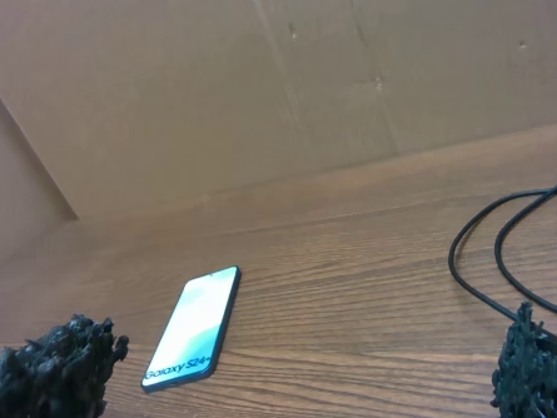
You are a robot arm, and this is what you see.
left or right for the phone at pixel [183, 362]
Left

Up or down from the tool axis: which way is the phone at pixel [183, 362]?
Down

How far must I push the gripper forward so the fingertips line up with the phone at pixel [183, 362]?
About 0.209 m

